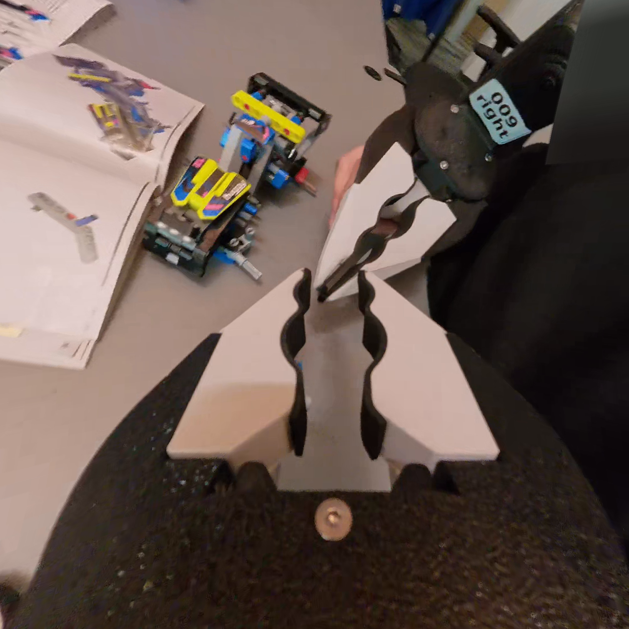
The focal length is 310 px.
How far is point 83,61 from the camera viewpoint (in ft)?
0.83

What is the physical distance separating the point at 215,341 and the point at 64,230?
14.9 centimetres

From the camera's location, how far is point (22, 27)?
24.7 centimetres

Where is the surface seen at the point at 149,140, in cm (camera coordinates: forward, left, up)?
(23.1, 11.9, 12.7)

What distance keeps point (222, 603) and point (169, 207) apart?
7.78 inches

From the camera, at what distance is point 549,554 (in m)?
0.05

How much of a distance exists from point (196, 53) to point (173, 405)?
39.9 centimetres

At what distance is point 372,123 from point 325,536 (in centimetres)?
48.9

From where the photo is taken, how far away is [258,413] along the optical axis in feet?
0.24

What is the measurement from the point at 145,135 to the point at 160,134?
1.0cm

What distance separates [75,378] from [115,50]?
296mm

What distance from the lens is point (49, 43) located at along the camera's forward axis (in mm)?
251

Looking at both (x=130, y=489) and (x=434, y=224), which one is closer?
(x=130, y=489)

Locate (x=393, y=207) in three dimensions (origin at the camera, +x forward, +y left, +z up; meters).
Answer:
(0.227, -0.061, 0.081)

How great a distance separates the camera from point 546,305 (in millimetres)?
204

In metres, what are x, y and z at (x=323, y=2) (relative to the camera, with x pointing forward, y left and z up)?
(0.552, -0.019, 0.575)

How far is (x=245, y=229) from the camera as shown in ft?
0.78

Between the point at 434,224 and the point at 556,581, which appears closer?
the point at 556,581

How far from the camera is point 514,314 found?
220mm

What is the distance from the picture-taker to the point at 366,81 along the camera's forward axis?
0.48m
